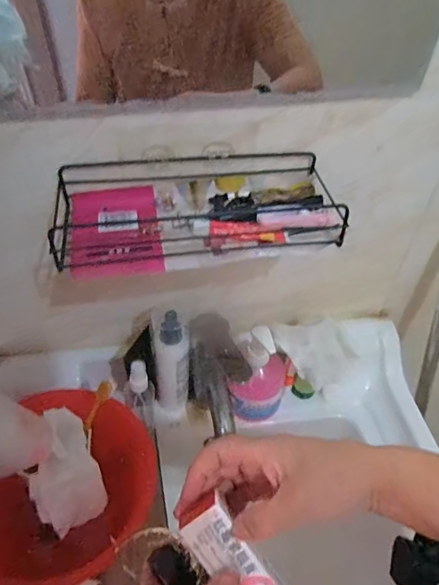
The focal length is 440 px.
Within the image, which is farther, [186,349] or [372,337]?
[372,337]

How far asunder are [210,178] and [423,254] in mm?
336

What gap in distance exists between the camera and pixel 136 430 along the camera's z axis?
0.56 metres

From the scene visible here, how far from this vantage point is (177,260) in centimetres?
41.2

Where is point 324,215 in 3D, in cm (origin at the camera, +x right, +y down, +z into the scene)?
(10.6, -7.7, 44.1)

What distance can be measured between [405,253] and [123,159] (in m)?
0.41

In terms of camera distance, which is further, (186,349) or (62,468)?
(186,349)

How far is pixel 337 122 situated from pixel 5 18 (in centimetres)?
37.7

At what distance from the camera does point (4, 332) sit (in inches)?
21.86

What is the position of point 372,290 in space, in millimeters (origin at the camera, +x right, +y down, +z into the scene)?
(231, -3, 662)

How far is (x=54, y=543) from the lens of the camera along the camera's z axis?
0.48 meters

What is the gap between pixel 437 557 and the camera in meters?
0.32

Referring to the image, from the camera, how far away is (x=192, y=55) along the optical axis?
2.627 ft

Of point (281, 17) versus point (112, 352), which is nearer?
point (112, 352)

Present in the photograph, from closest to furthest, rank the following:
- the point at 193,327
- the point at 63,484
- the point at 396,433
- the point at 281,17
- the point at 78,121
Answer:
1. the point at 78,121
2. the point at 63,484
3. the point at 193,327
4. the point at 396,433
5. the point at 281,17

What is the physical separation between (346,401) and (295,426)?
0.281 ft

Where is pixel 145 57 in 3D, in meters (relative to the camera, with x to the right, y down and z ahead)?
(-0.136, -0.436, 0.811)

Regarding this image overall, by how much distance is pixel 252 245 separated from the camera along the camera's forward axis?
42.3cm

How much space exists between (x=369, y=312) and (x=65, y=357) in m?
0.46

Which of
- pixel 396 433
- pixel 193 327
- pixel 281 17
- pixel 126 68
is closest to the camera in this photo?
pixel 193 327

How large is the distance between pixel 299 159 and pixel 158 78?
490 mm

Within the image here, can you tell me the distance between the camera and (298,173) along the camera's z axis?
1.573ft

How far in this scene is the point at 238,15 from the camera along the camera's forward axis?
0.75 metres
